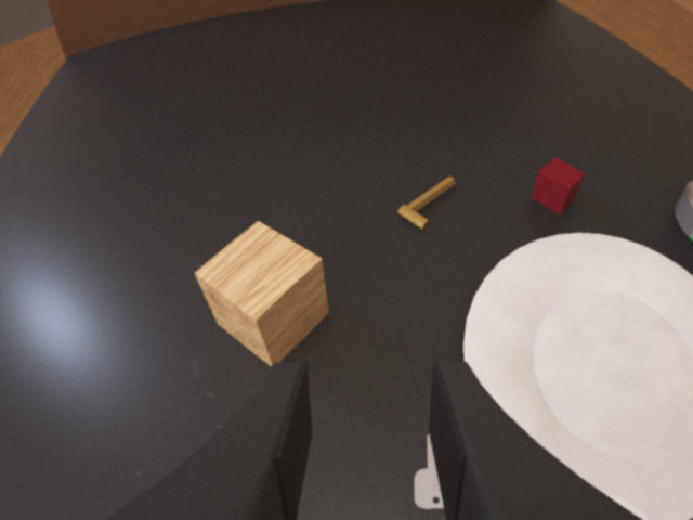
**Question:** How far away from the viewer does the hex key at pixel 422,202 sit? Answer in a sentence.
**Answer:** Relative to the camera, the hex key at pixel 422,202 sits at a depth of 0.371 m.

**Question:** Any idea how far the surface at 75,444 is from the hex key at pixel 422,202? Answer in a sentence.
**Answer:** The distance from the surface at 75,444 to the hex key at pixel 422,202 is 0.323 m.

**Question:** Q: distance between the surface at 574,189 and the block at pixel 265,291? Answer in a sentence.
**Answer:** The distance of the surface at 574,189 from the block at pixel 265,291 is about 0.275 m.

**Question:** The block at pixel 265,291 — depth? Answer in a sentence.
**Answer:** Seen from the camera, the block at pixel 265,291 lies at a depth of 0.254 m.

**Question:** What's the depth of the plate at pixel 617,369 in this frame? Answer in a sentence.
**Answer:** The depth of the plate at pixel 617,369 is 0.260 m.

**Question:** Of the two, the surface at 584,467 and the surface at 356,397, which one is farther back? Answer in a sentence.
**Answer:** Given the surface at 584,467 and the surface at 356,397, the farther one from the lens is the surface at 356,397.

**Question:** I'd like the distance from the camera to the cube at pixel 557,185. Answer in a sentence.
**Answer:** In this image, the depth of the cube at pixel 557,185 is roughly 0.351 m.

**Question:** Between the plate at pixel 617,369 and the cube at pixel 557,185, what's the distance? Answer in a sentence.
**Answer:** The straight-line distance between the plate at pixel 617,369 and the cube at pixel 557,185 is 0.165 m.

